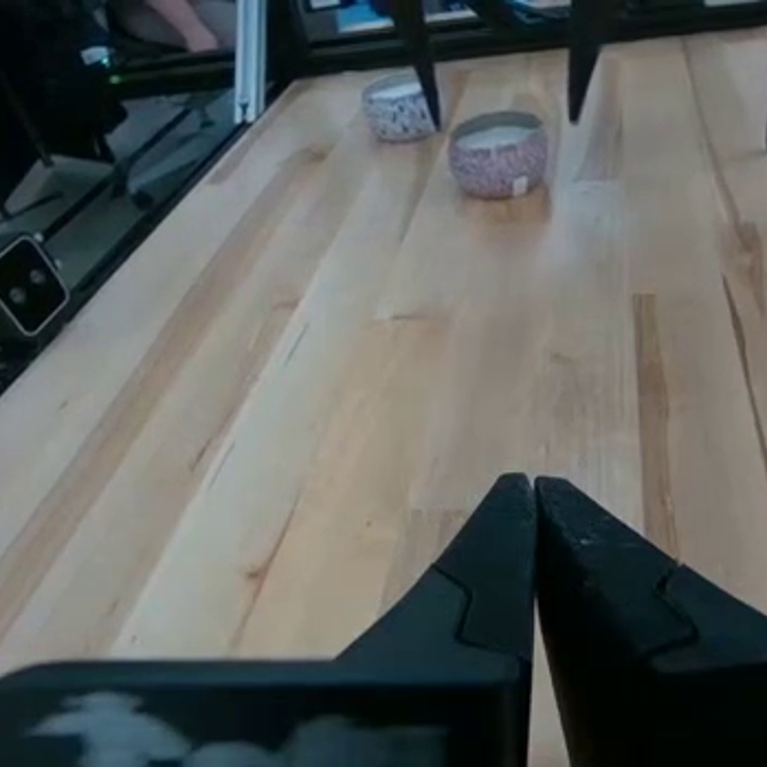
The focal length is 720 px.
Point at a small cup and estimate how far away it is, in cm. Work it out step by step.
Pixel: (497, 146)
Edges: (448, 160), (549, 149)
Size in the image = sqrt((549 - 448)^2 + (160 - 149)^2) = 102 px
Actual size: about 6.3 cm
Distance = focal length * actual size / size in the image = 720 * 6.3 / 102 = 44.5 cm
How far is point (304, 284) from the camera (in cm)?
40.7
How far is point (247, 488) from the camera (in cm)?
29.1
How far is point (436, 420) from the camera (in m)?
0.305
